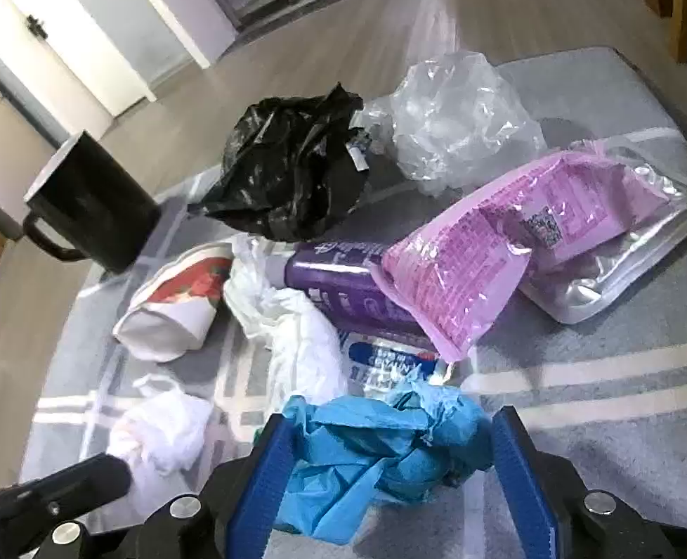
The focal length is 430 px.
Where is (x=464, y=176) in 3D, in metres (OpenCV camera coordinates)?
(0.052, -0.046, 0.182)

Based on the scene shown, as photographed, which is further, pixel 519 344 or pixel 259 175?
pixel 259 175

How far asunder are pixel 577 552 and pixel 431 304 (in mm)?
89

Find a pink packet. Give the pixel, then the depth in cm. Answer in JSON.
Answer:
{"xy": [464, 257], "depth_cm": 13.6}

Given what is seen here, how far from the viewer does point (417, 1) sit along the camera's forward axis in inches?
43.06

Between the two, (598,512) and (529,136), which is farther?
(529,136)

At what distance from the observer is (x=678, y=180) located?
14.5cm

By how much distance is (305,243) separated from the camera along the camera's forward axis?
207mm

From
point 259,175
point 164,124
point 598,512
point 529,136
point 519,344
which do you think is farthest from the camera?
point 164,124

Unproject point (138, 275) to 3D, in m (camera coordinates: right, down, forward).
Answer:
(-0.165, -0.006, 0.321)

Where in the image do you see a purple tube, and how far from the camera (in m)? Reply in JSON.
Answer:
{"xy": [338, 278], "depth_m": 0.175}

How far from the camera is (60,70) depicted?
6.945ft

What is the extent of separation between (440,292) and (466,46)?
838 mm

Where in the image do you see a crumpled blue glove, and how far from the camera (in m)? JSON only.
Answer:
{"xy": [386, 453], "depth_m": 0.118}

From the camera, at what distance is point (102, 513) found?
14.6 cm

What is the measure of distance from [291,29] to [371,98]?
0.99 m

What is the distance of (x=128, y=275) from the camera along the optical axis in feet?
1.10

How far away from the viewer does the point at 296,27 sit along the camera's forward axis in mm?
1502

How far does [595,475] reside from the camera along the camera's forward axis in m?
0.11

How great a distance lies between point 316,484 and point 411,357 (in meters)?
0.06
